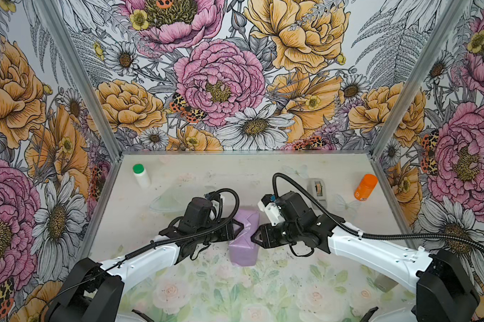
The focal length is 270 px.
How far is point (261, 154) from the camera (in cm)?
126.5
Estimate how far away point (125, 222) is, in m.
1.02
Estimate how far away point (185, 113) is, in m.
1.13
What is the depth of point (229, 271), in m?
0.90
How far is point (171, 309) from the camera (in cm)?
81.5
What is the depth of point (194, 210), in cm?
67.6
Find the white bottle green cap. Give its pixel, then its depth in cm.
(140, 174), 105.7 cm
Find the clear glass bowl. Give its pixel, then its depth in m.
(174, 199), 1.085 m
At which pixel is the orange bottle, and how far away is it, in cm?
(368, 182), 101.1 cm
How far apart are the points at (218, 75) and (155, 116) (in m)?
0.32
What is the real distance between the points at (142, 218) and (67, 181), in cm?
28.1
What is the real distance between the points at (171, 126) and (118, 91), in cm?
24.3
